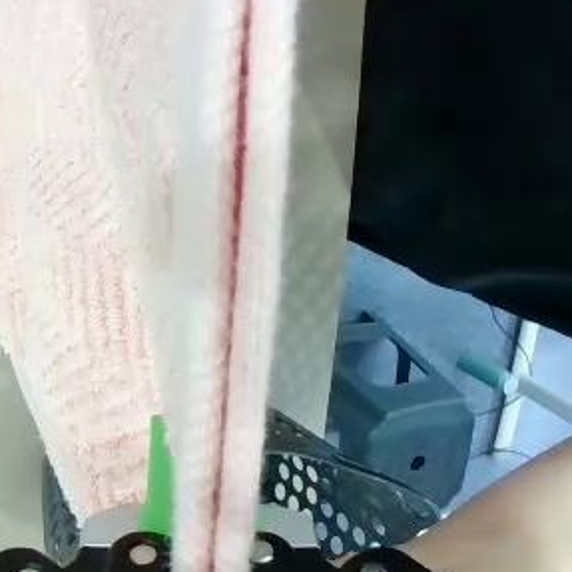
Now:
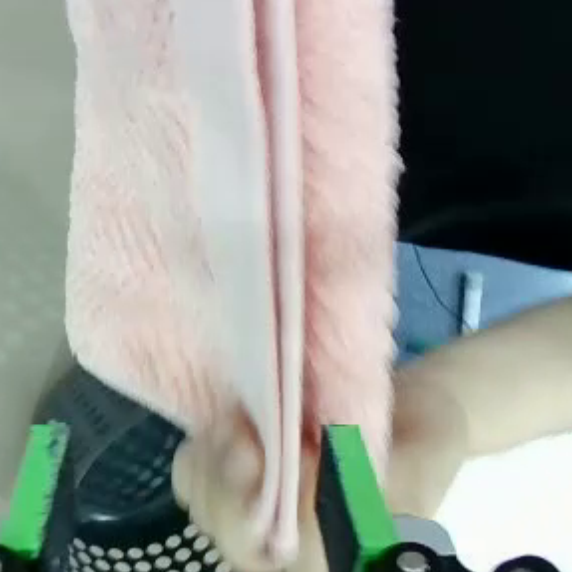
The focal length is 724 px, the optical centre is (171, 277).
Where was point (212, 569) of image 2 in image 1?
out of view
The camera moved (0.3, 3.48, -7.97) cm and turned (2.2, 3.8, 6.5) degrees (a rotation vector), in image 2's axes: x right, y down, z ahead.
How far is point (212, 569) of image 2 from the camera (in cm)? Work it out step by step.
In image 1: out of view, so can't triangulate
Depth by eye: about 62.9 cm
